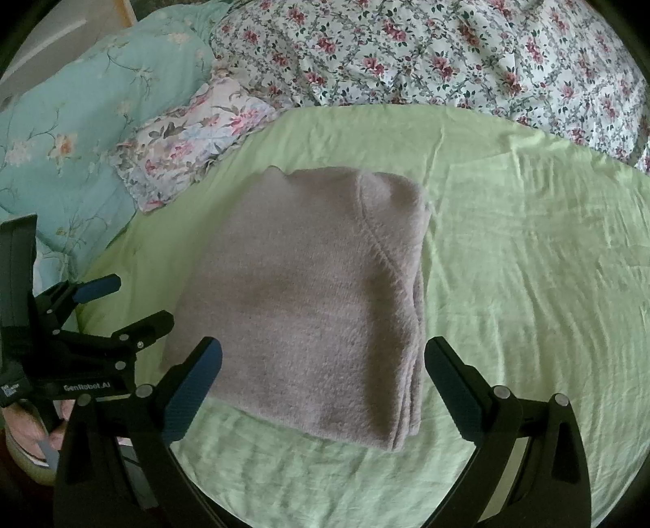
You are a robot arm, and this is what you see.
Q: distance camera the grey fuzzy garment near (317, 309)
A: about 0.183 m
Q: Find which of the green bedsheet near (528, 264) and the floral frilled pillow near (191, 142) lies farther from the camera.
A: the floral frilled pillow
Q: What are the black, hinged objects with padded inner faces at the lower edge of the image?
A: Gripper jaws
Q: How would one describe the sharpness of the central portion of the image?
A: Reasonably sharp
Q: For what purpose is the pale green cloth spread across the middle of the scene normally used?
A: It is normally used to cover a mattress so that a person may sleep on it.
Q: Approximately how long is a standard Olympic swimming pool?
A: A standard Olympic swimming pool is 50 metres long.
